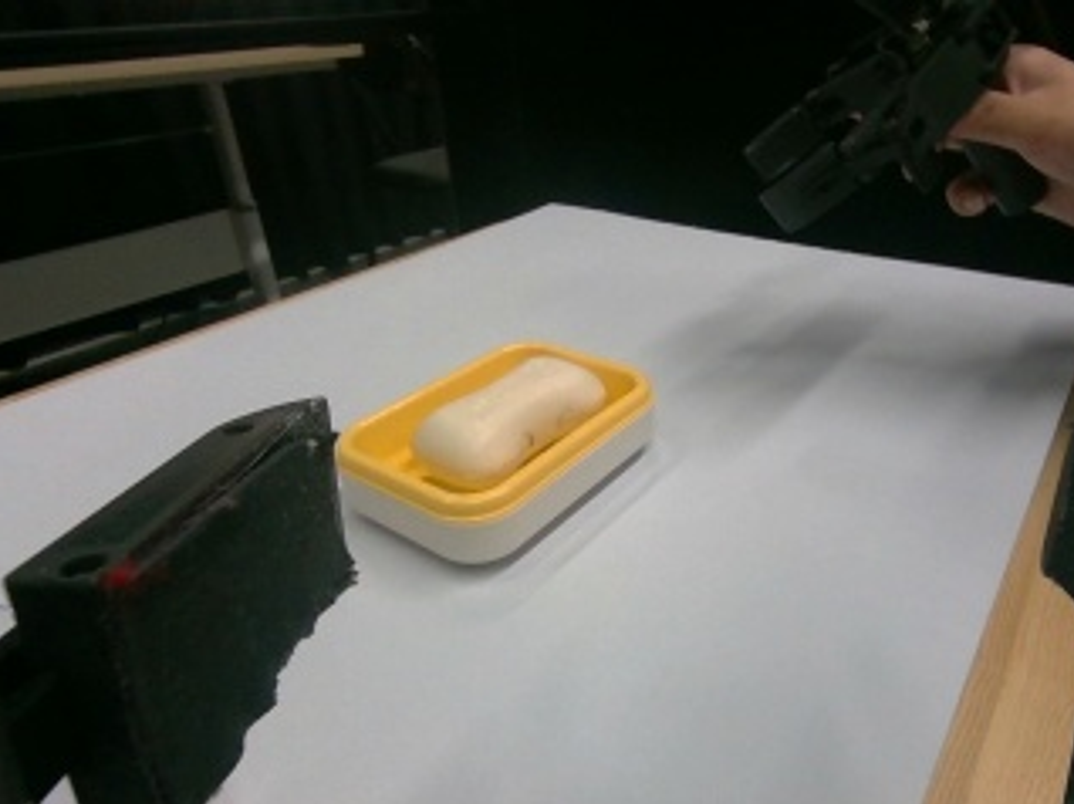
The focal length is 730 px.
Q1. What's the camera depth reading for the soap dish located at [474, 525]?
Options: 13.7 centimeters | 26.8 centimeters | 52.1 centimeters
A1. 26.8 centimeters

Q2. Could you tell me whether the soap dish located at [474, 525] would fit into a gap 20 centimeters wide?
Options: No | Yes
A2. Yes

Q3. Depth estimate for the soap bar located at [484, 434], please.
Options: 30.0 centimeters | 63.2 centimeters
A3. 30.0 centimeters

